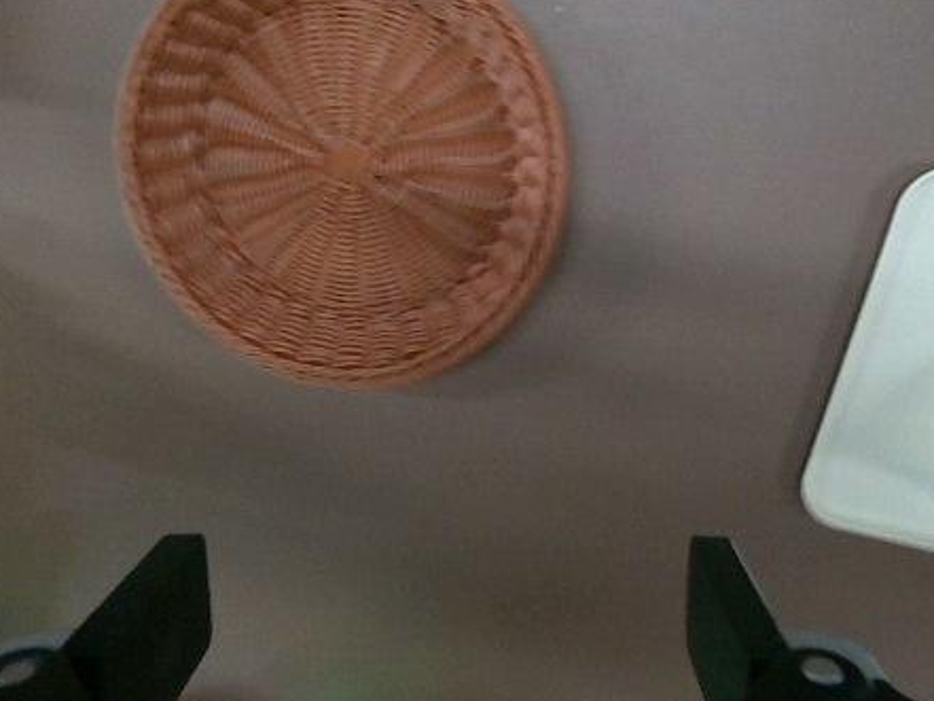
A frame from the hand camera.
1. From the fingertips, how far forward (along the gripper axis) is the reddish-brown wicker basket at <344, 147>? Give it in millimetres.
About 411 mm
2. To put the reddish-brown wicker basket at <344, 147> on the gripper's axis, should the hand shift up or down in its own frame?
Up
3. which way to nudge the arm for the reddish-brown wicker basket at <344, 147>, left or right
Left
